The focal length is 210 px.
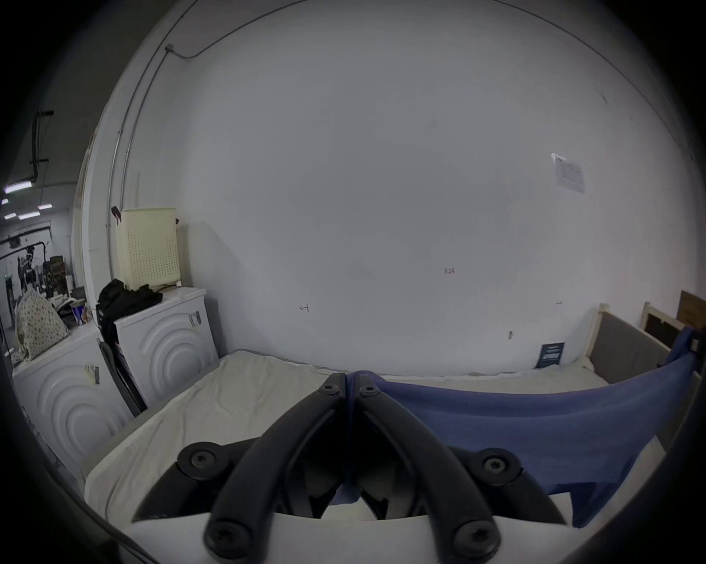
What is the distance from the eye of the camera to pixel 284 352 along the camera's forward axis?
3.511 ft

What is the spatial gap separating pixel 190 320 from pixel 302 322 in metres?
0.628

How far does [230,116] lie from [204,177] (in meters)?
0.408

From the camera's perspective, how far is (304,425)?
6.2 centimetres

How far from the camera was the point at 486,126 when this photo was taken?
0.608 m

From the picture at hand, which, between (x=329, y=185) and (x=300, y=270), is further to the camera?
(x=300, y=270)

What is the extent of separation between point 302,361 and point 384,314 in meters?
0.514

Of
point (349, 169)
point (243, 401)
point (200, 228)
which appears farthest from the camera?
point (200, 228)

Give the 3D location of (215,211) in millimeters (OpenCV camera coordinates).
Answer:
(-797, -414, 999)

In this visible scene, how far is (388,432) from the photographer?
0.061m

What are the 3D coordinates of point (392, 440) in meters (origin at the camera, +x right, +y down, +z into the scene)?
(0.013, 0.053, 0.056)

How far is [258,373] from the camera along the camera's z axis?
82.7 cm

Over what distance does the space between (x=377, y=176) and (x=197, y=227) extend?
3.687ft

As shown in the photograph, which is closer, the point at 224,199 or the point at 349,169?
the point at 349,169

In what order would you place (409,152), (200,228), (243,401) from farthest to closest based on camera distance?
(200,228), (409,152), (243,401)

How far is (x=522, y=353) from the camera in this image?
0.769 m

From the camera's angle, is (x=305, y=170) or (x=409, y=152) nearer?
(x=409, y=152)

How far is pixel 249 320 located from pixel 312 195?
0.766 metres

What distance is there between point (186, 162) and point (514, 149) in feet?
6.298

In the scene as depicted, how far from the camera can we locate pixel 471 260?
761 millimetres

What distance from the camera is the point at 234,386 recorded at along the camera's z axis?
0.722 metres

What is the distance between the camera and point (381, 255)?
84.2 cm

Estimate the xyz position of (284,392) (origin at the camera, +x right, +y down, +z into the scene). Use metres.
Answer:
(-0.273, 0.433, 0.726)
